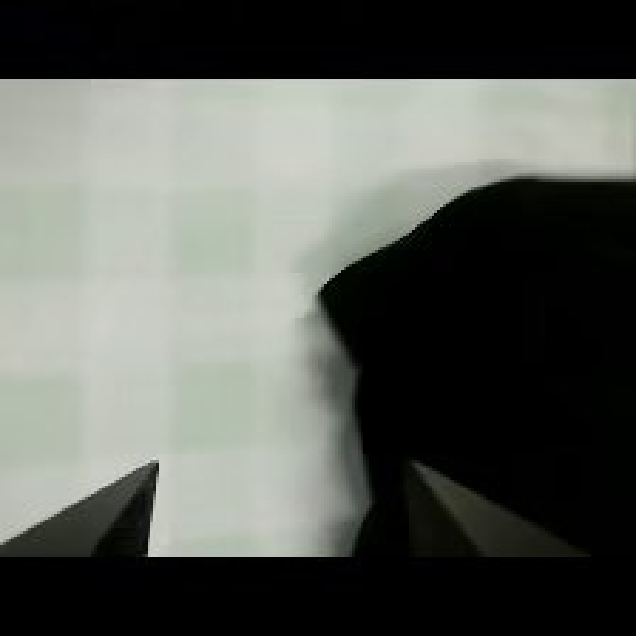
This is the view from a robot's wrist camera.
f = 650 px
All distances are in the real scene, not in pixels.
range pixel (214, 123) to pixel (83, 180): 7.2 cm
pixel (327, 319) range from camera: 34.1 cm
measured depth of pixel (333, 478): 33.7 cm
